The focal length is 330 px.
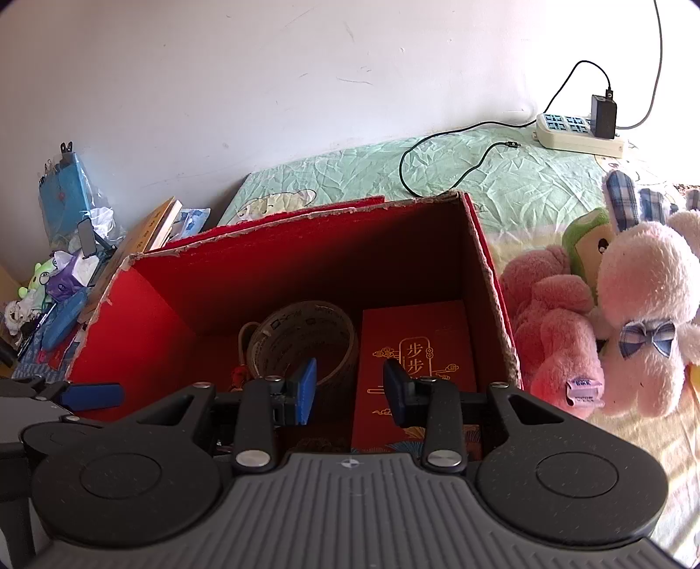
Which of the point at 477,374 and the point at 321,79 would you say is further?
the point at 321,79

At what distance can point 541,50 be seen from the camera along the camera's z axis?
40.2 cm

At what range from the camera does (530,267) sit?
22.1 cm

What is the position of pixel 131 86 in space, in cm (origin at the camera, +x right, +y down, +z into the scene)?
(-46.1, -41.3, 47.0)

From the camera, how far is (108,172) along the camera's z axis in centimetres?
61.8

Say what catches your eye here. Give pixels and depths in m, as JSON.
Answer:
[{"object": "box", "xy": [490, 272], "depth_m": 0.145}, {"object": "tape roll", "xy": [302, 342], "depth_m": 0.292}, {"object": "red envelope pack", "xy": [416, 350], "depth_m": 0.226}, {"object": "power strip", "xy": [578, 131], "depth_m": 0.405}]

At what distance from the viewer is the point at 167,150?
593 millimetres

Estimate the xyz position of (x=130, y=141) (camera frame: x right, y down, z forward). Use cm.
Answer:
(-50.4, -32.4, 56.6)

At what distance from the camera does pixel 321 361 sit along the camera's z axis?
0.950 feet

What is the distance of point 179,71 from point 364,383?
0.638m

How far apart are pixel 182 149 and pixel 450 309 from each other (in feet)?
2.112

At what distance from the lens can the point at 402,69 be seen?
18.75 inches

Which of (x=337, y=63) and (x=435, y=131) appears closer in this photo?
(x=337, y=63)

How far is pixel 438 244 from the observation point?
0.740 feet

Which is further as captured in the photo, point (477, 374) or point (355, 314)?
point (355, 314)

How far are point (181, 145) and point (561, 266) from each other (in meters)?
0.705

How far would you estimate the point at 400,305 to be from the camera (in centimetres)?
27.5

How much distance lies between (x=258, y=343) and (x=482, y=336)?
0.168m
